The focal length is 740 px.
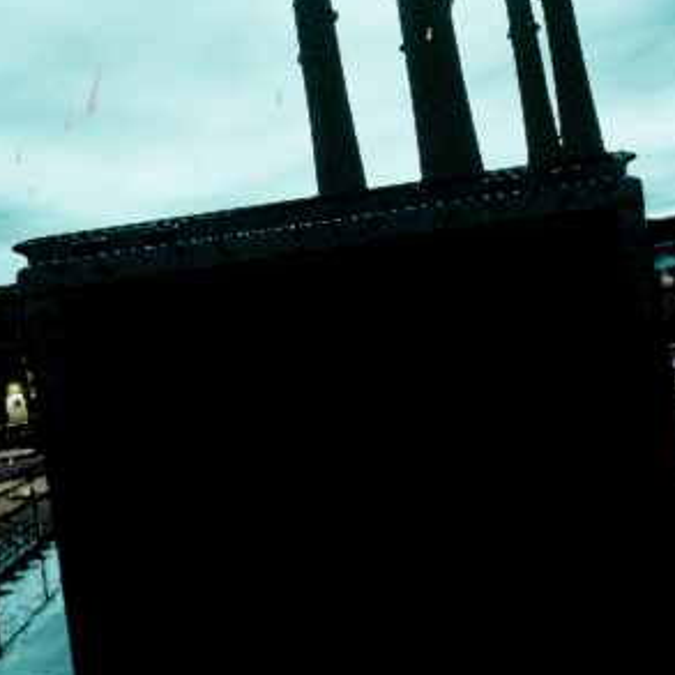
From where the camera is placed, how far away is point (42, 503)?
21447mm

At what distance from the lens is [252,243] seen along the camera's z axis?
299 centimetres

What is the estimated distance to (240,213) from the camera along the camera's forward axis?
303cm

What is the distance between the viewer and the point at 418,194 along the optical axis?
3.09 meters

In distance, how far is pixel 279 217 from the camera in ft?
10.0

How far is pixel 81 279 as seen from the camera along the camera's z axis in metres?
2.95

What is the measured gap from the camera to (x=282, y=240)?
9.84 feet

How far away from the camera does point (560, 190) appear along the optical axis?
3.08m
